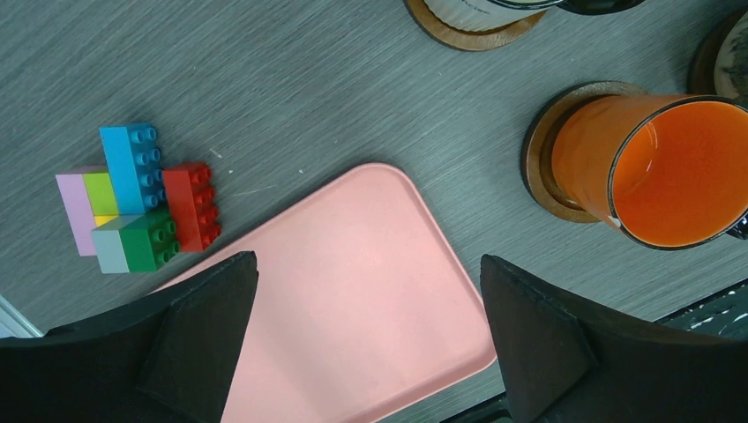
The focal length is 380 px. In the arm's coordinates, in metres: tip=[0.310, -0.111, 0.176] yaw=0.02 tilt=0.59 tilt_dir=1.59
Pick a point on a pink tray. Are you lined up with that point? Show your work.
Pink tray: pixel (367, 330)
Where the gripper would land: (370, 181)
Offset right in the picture ≈ -0.003 m
Offset up in the picture ≈ -0.139 m
Picture right, in the arm's axes = (cos(yaw), sin(yaw)) = (cos(0.02), sin(0.02)) = (1.000, 0.020)
Picture up, in the arm's axes = (-sin(yaw), cos(yaw)) = (-0.020, 1.000)
Move = offset right × picture right + offset up × picture up = -0.003 × (1.000, 0.020) + (-0.139) × (-0.020, 1.000) = (0.000, -0.139) m
New position = tip + move = (0.310, -0.111) + (0.000, -0.139) = (0.310, -0.250) m
Distance to move = √(0.000² + (-0.139)²) = 0.139 m
Lined up (within 0.02 m)? 0.139 ≥ 0.02, so no
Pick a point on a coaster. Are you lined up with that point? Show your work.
Coaster: pixel (585, 92)
Where the gripper would land: (370, 181)
Offset right in the picture ≈ 0.155 m
Offset up in the picture ≈ 0.068 m
Picture right, in the arm's axes = (cos(yaw), sin(yaw)) = (cos(0.02), sin(0.02)) = (1.000, 0.020)
Picture up, in the arm's axes = (-sin(yaw), cos(yaw)) = (-0.020, 1.000)
Move = offset right × picture right + offset up × picture up = 0.155 × (1.000, 0.020) + 0.068 × (-0.020, 1.000) = (0.154, 0.071) m
New position = tip + move = (0.310, -0.111) + (0.154, 0.071) = (0.464, -0.040) m
Distance to move = √(0.154² + 0.071²) = 0.170 m
Lined up (within 0.02 m)? 0.170 ≥ 0.02, so no
